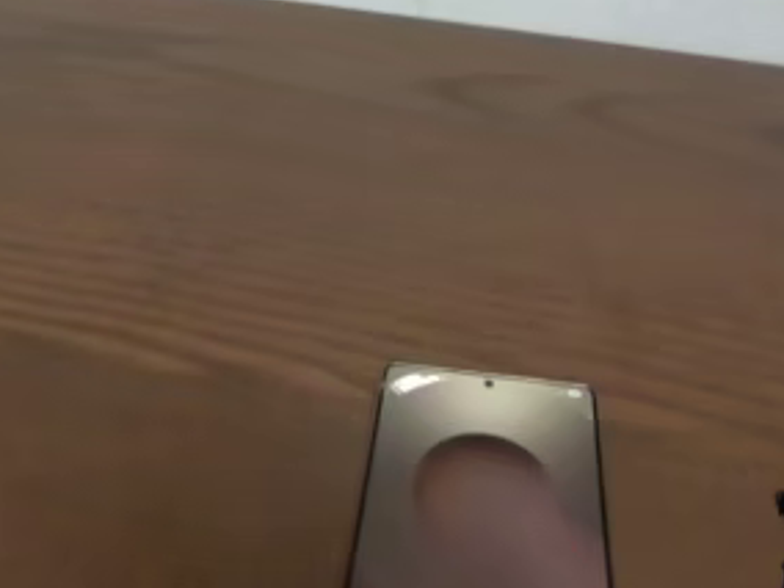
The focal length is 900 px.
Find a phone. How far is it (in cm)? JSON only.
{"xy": [478, 578], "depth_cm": 26.6}
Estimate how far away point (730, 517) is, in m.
0.291
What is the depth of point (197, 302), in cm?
35.6
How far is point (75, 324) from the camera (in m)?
0.339
